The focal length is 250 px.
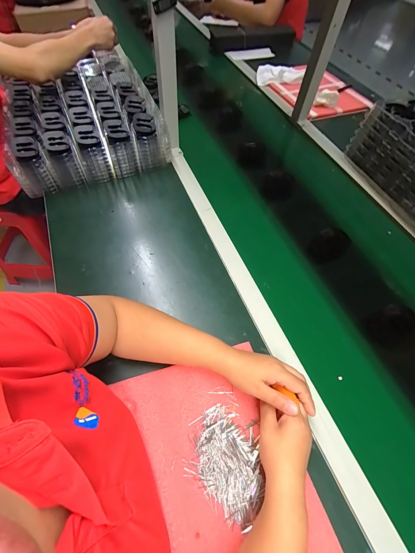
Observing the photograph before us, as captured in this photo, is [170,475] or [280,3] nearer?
[170,475]

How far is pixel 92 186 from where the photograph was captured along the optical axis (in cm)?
66.6

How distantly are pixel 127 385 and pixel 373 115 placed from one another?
86.8 centimetres

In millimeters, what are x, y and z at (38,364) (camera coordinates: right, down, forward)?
(-151, 78, 208)

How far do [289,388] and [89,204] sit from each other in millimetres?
614

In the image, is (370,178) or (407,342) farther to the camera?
(407,342)

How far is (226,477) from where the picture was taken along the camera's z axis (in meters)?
0.33

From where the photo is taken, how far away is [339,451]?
0.38 meters

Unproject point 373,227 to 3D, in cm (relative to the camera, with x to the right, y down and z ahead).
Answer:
(47.9, -13.7, 78.8)

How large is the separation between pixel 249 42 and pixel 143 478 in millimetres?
1553

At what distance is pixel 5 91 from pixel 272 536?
1.24m

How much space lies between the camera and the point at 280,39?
120.8 centimetres

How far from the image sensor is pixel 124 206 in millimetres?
643

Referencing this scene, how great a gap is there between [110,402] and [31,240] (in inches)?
42.57

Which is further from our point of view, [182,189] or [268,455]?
[182,189]

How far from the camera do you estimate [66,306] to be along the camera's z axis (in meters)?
0.29

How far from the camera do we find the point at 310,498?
1.086 ft

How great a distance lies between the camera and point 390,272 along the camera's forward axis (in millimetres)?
802

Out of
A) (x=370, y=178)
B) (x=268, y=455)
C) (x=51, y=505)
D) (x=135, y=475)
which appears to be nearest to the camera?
(x=51, y=505)

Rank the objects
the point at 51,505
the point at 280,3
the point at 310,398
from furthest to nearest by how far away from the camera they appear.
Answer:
1. the point at 280,3
2. the point at 310,398
3. the point at 51,505

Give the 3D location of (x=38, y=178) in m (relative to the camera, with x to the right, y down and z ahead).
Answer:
(-0.412, -0.233, 0.604)

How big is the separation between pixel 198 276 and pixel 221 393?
236 millimetres

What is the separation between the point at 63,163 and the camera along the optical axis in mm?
604
